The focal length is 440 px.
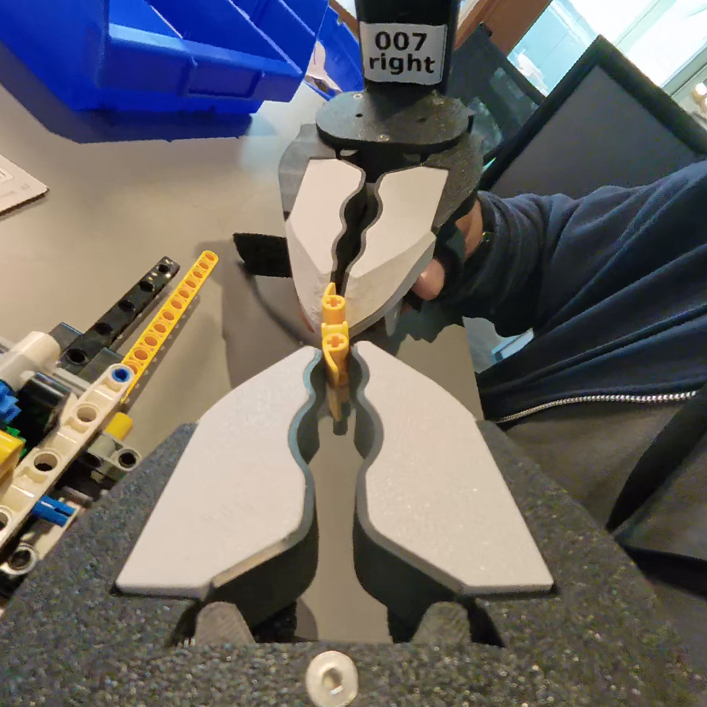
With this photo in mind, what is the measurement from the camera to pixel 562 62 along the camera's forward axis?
4079 mm

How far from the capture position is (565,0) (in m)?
4.164

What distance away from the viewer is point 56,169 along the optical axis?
0.704ft

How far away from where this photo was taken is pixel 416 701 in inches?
1.80

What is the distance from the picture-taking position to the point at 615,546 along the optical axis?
6.9 centimetres

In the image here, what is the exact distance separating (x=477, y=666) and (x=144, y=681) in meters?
0.038

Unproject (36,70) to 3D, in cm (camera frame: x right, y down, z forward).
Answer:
(-17.5, -15.4, 24.4)

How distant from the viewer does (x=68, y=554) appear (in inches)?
2.52

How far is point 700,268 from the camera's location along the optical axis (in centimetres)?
29.4

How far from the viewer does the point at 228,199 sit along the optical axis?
0.293 metres

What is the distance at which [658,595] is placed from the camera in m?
0.207

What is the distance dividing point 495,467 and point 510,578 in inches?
0.92

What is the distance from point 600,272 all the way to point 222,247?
0.297 m

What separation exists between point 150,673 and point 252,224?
27.8 cm

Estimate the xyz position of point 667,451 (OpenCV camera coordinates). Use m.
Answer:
(0.170, 0.055, 0.242)

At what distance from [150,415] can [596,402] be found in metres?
0.273

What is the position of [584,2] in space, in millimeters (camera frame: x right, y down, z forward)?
(2044, -3111, 4239)
